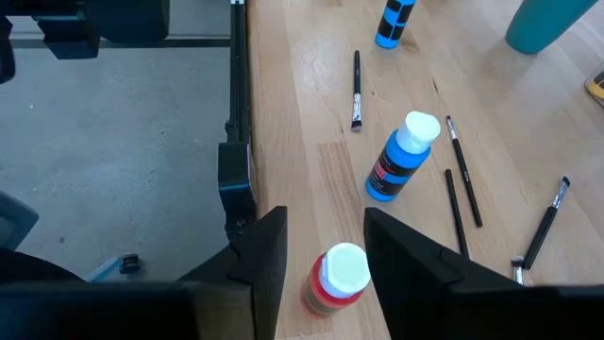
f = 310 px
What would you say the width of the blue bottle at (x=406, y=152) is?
I'd put it at 3 centimetres.
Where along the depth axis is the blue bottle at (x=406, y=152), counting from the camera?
Close to 24 centimetres.
